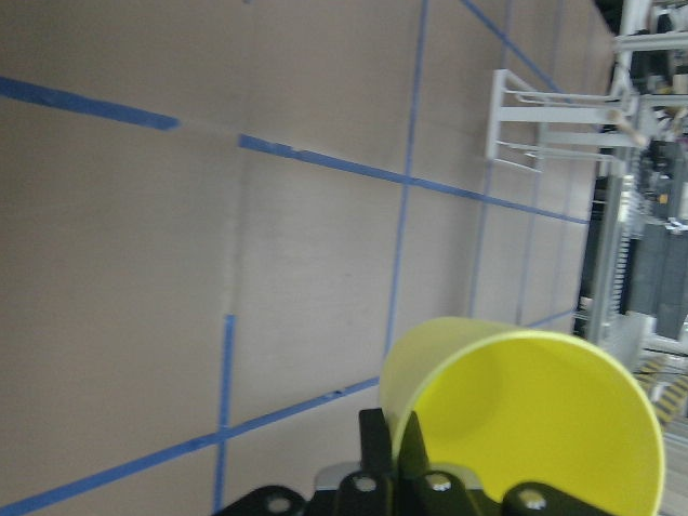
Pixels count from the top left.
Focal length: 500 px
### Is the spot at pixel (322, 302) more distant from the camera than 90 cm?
Nope

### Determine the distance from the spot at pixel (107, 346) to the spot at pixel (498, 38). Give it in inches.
25.8 in

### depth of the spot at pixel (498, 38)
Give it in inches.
28.2 in

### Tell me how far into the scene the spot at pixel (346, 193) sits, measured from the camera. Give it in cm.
49.9 cm

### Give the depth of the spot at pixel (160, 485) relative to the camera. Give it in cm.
37.8 cm

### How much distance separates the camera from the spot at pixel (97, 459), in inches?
13.2 in

